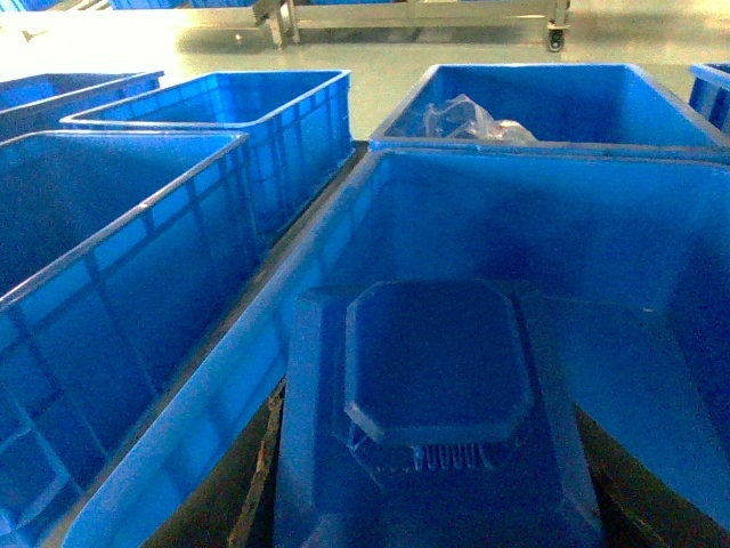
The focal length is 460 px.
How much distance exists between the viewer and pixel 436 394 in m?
0.07

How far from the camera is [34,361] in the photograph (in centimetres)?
29.0

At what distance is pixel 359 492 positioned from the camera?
0.06 meters

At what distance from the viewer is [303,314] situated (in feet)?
0.25

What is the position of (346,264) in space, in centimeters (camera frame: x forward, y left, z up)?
(36.7, 2.4, 1.7)

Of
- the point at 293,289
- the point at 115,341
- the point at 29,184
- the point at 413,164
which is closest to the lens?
the point at 293,289

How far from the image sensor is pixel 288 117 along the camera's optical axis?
0.67 metres

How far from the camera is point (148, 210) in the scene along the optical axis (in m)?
0.39

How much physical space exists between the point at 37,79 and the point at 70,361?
3.464ft

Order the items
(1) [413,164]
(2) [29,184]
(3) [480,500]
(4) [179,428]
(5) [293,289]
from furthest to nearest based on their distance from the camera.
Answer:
(2) [29,184] > (1) [413,164] > (5) [293,289] > (4) [179,428] > (3) [480,500]

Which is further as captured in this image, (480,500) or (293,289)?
(293,289)

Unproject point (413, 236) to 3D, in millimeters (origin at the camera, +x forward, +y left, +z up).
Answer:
(503, -41, 53)

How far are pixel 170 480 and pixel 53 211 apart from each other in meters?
0.60

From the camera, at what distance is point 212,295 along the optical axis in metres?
0.49

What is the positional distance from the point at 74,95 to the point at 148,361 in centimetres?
67.6

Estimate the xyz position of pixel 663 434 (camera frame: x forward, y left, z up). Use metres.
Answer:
(0.351, -0.221, -0.114)

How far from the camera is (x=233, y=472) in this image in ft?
0.22

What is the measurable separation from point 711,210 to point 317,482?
1.477ft

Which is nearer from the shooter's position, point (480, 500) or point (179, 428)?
point (480, 500)

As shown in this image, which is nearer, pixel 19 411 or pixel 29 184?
pixel 19 411

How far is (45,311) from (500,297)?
12.55 inches

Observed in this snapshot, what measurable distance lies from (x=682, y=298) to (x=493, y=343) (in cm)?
44.2

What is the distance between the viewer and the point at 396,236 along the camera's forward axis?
50.6 cm
